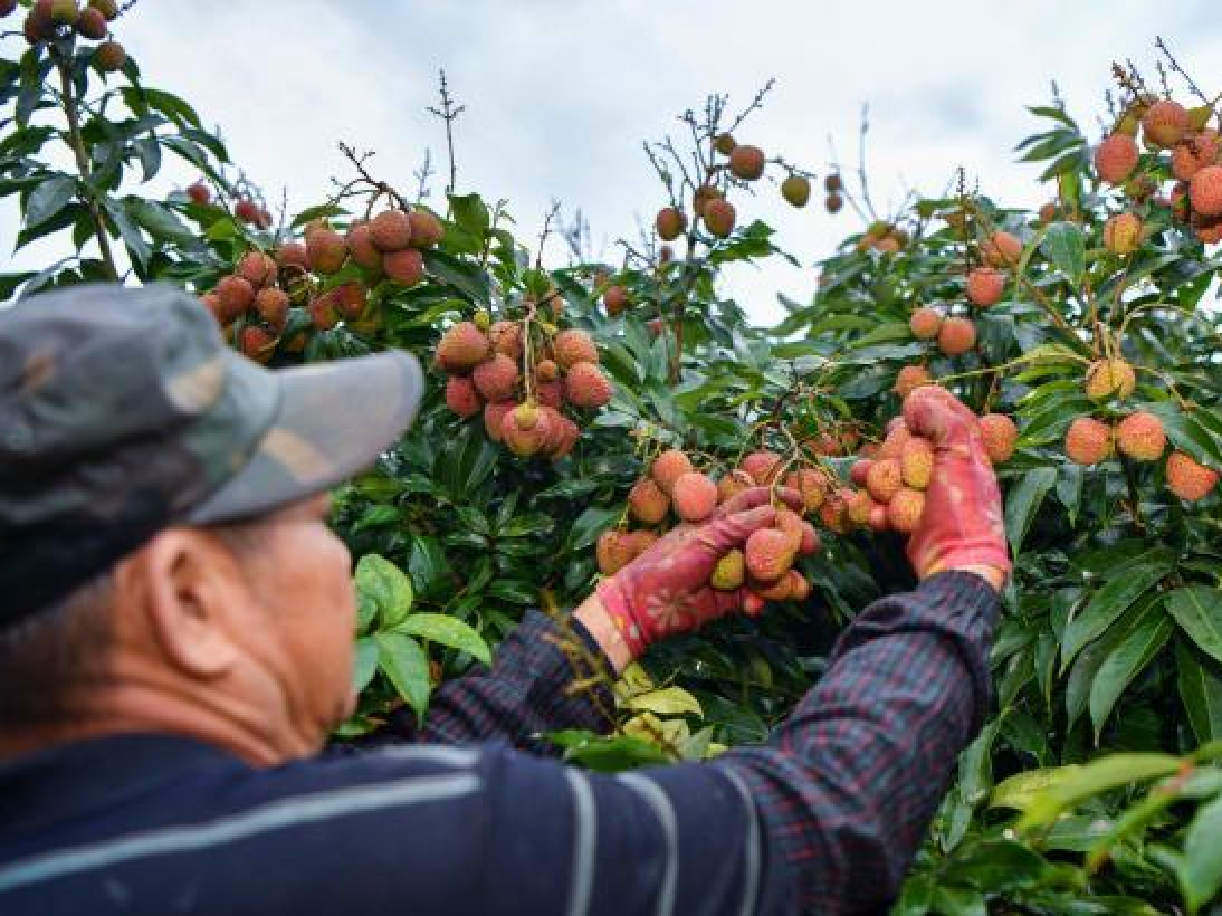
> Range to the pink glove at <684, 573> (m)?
1.31 m, roughly.
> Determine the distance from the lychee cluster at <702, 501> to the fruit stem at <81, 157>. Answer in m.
0.89 m
